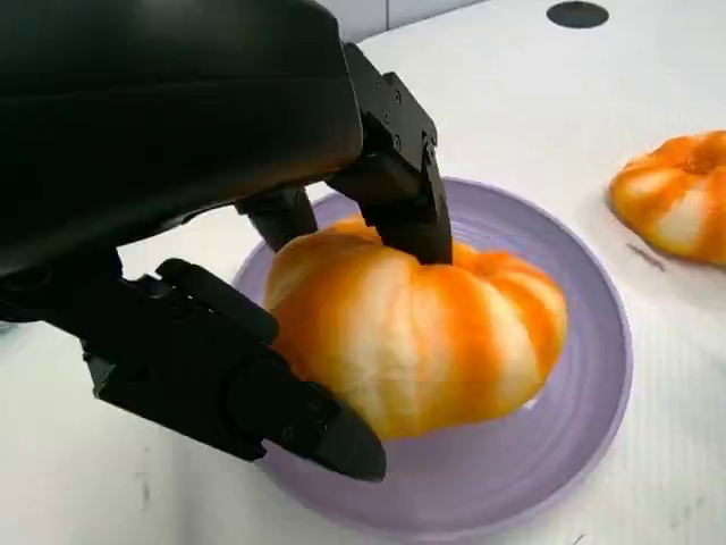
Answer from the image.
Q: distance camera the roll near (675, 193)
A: Approximately 23.9 centimeters.
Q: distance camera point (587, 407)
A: Approximately 19.7 centimeters.
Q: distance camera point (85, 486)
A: Approximately 21.1 centimeters.
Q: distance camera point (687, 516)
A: Approximately 18.1 centimeters.
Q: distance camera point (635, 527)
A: Approximately 18.0 centimeters.
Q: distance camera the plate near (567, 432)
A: Approximately 19.4 centimeters.
